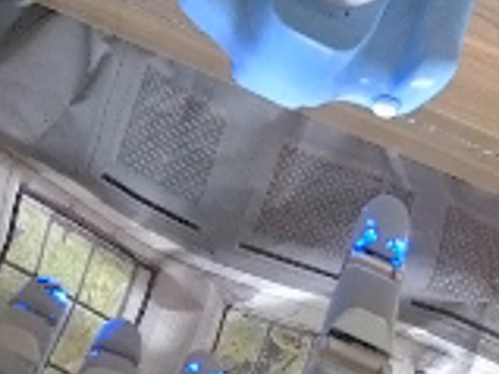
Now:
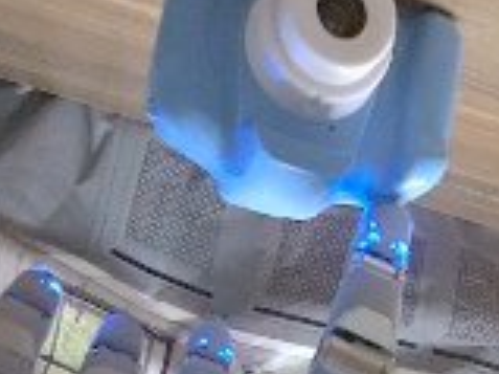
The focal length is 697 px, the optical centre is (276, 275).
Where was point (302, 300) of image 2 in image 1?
[289, 241]
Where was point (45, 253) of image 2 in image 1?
[36, 170]
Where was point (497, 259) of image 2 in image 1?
[482, 218]
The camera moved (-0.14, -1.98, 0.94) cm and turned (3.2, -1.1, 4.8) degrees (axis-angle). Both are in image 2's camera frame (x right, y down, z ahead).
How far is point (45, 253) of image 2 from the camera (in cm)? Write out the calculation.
Same point in image 1: (36, 170)
Lens distortion: small, but non-square pixels can throw off triangulation
Estimated depth ≈ 77.0 cm
